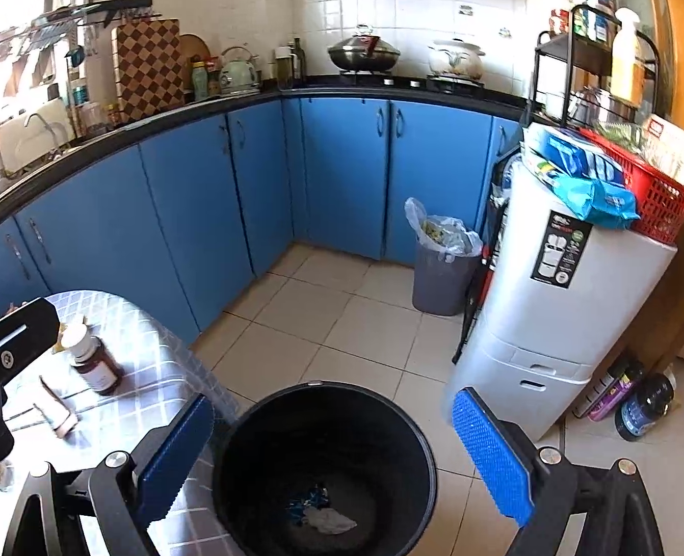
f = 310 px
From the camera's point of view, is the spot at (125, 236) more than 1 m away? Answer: No
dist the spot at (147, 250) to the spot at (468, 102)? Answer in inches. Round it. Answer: 45
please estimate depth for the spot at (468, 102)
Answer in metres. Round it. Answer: 0.92
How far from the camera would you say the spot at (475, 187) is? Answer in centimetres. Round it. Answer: 108
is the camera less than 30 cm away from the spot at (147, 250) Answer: No
